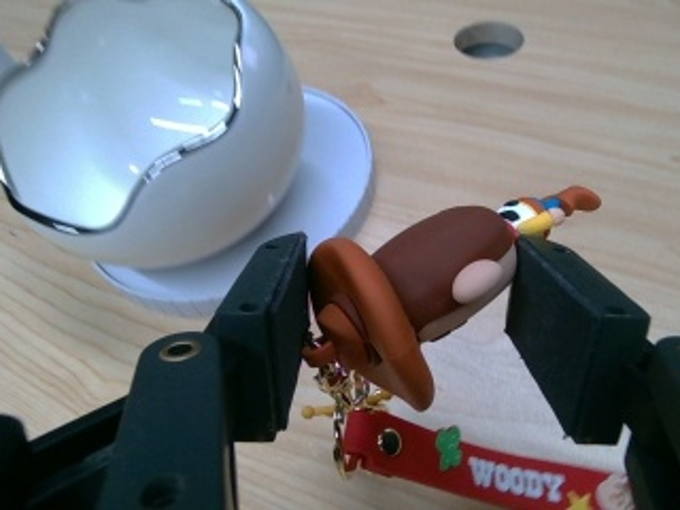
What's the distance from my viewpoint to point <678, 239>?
That's 8.2 in.

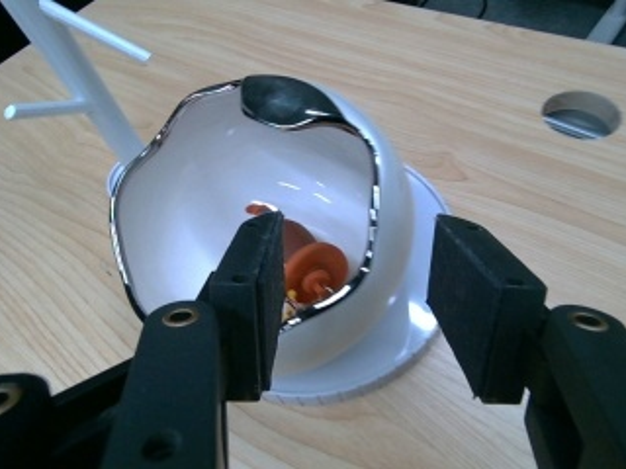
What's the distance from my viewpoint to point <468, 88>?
That's 12.6 in.

